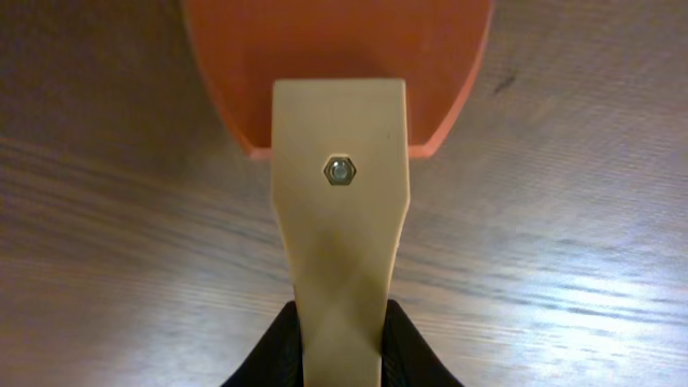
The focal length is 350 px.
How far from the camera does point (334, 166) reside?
0.08 metres

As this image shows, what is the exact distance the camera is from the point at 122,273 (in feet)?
0.53

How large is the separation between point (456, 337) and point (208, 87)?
0.15 metres

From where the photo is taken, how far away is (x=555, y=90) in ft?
0.42

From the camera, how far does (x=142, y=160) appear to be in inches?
5.64

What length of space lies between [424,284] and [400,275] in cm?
1.2

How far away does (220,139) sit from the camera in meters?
0.14

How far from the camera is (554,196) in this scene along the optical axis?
141 mm

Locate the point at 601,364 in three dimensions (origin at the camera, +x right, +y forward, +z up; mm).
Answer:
(125, 168, -83)

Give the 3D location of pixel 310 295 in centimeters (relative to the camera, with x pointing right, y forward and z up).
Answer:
(-0.8, 8.3, -2.4)

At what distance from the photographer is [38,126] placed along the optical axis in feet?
0.46

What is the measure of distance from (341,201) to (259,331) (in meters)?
0.12

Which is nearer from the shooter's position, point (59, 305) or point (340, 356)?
point (340, 356)

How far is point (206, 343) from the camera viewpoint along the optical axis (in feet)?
0.57

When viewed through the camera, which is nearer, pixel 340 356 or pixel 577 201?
pixel 340 356

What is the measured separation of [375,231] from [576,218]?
107mm

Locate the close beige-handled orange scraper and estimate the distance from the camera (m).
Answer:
(339,216), 0.083 m
